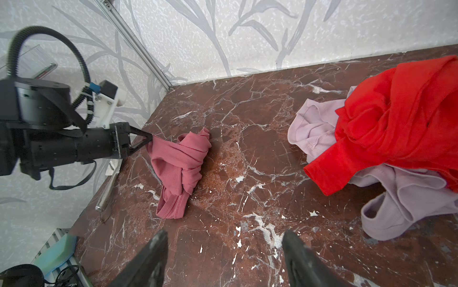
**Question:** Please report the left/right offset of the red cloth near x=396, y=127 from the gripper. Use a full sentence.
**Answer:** Measured sideways from the fingers, the position of the red cloth near x=396, y=127 is 22.8 cm right.

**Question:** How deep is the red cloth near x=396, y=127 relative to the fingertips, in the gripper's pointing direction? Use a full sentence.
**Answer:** The remaining forward travel before the fingers are even with the red cloth near x=396, y=127 is 13.2 cm.

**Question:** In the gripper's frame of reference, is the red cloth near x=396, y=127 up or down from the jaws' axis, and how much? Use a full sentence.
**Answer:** In tool coordinates, the vertical delta from the gripper's pointing axis to the red cloth near x=396, y=127 is 1.3 cm up.

